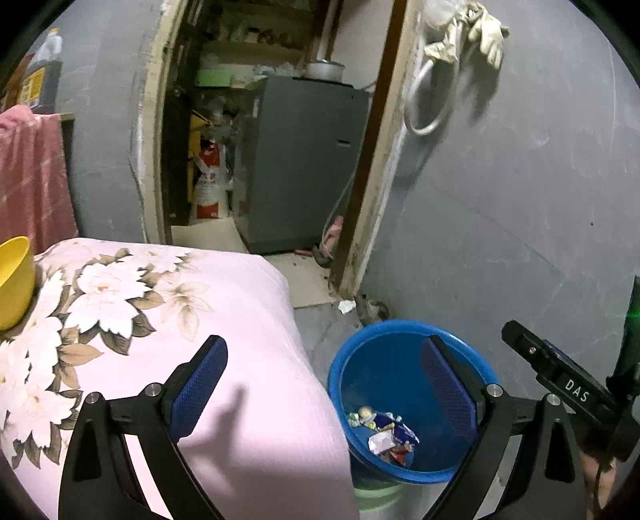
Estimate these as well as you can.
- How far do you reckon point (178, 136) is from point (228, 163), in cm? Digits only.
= 38.8
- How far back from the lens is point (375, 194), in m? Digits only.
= 0.790
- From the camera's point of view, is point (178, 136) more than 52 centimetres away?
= yes
